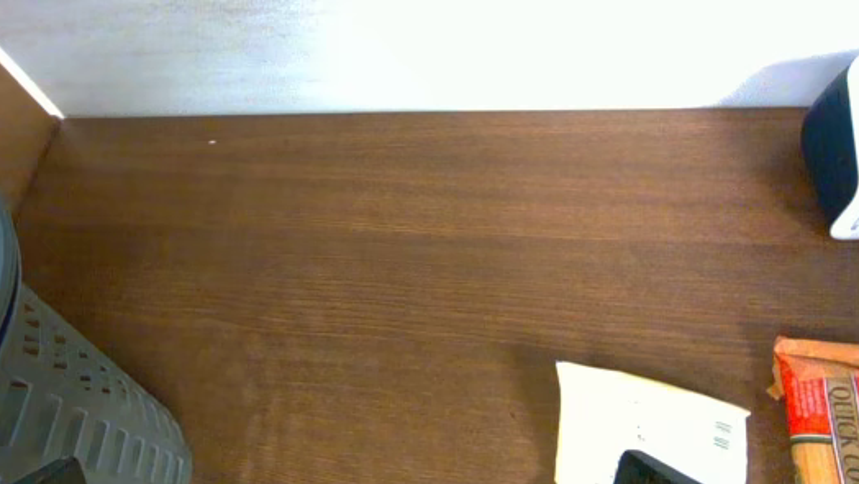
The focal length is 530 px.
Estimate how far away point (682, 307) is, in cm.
42.6
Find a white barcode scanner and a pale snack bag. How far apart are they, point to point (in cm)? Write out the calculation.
White barcode scanner: at (838, 133), depth ~ 40.7 cm
Pale snack bag: at (627, 412), depth ~ 35.0 cm
Gap in the image plane ~ 28.0 cm
Depth gap = 40.7 - 35.0 = 5.7 cm
Distance = sqrt(gap in the image plane**2 + depth gap**2) = sqrt(28.0**2 + 5.7**2) = 28.6 cm
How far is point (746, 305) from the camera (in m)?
0.418
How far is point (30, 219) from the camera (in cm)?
58.6
